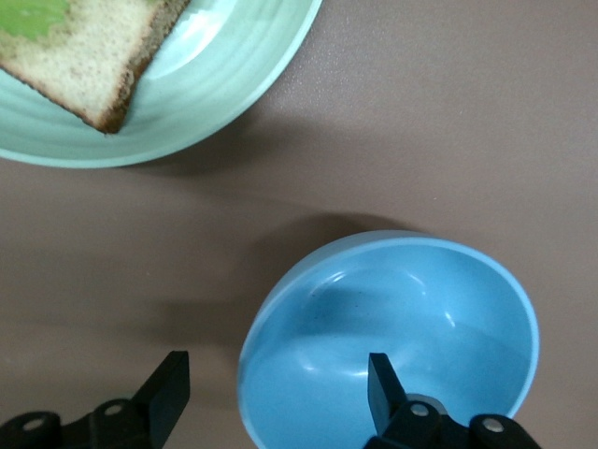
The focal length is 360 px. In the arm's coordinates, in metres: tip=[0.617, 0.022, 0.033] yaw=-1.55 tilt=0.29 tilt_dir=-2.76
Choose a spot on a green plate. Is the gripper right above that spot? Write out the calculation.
Green plate: pixel (187, 104)
Going straight down, the gripper lands at: (277, 337)
Gap right in the image ~ -0.034 m
Gap up in the image ~ 0.113 m
Image right, in the arm's axes = (cos(yaw), sin(yaw)) = (cos(-1.55), sin(-1.55)) = (0.021, -1.000)
Image up, in the arm's axes = (-sin(yaw), cos(yaw)) = (1.000, 0.021)
Move = gap right * image right + gap up * image up = -0.034 * (0.021, -1.000) + 0.113 * (1.000, 0.021) = (0.112, 0.036) m
Target = tip + move = (0.617, 0.022) + (0.112, 0.036) = (0.729, 0.058) m
Length of the move = sqrt(0.112**2 + 0.036**2) = 0.118 m
Lined up (within 0.02 m)? 0.118 >= 0.02, so no
